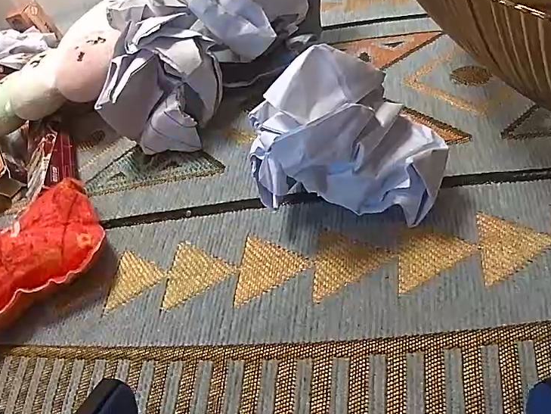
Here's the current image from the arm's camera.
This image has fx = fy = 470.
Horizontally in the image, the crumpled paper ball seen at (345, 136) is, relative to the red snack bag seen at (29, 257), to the right.
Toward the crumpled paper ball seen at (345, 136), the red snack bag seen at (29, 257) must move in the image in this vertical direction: up.
